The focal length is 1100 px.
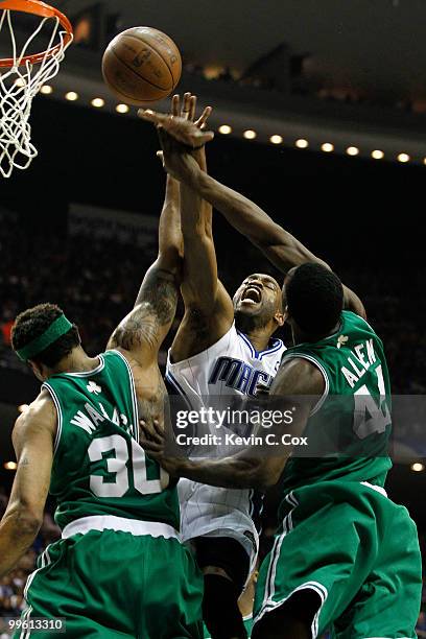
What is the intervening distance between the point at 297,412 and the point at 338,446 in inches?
10.3

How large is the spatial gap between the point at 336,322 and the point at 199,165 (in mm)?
937

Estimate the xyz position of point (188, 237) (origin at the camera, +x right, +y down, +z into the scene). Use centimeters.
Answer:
(-10, -35, 465)

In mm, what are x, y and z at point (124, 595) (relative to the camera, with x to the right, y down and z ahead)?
(-311, 972, 3887)

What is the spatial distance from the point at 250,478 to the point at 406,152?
13.1 m

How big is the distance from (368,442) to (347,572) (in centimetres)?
51

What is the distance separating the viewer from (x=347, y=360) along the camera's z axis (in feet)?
13.3

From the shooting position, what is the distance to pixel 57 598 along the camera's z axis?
3.83m

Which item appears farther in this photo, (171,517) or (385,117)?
(385,117)

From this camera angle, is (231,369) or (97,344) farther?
(97,344)

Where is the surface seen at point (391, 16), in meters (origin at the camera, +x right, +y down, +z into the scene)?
(2.64, -4.50, 16.38)

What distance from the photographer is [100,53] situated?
1491cm

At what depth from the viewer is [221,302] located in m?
4.82

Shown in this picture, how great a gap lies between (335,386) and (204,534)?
97 cm

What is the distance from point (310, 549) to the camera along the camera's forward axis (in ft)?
12.7

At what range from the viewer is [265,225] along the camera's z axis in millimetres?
4340

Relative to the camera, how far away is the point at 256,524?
4.78 metres

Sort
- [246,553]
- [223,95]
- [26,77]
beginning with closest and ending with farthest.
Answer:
[246,553] → [26,77] → [223,95]

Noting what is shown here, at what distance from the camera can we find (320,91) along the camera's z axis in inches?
679

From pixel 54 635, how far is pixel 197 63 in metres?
14.5

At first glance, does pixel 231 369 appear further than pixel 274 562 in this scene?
Yes

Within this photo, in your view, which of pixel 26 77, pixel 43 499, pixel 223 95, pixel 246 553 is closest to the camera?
pixel 43 499

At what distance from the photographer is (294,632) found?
146 inches
